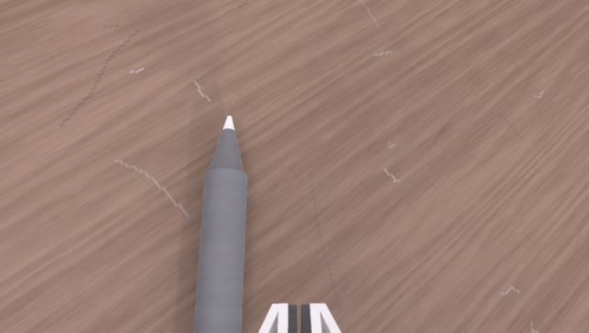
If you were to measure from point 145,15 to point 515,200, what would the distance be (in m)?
0.144

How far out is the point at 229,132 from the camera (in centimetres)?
15.5

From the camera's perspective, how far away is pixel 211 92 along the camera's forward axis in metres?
0.167

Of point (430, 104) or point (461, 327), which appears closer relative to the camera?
point (461, 327)

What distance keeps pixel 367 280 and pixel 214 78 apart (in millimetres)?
81

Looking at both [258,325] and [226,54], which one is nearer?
[258,325]

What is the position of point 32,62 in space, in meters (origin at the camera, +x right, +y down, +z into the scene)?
(-0.077, -0.031, 0.153)

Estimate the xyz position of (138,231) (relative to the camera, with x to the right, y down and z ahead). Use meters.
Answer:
(-0.044, 0.018, 0.147)

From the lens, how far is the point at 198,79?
0.167m

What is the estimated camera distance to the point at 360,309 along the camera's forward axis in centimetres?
15.8

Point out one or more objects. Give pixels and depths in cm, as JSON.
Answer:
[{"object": "marker", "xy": [222, 240], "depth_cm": 14.0}]

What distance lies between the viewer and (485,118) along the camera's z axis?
19.8 cm

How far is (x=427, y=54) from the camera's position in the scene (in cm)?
19.9

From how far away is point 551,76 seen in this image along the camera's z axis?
216 mm

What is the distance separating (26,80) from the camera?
0.151 meters

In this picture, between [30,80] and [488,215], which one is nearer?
[30,80]

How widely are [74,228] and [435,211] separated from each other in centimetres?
11.3

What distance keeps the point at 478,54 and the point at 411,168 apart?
0.062 metres
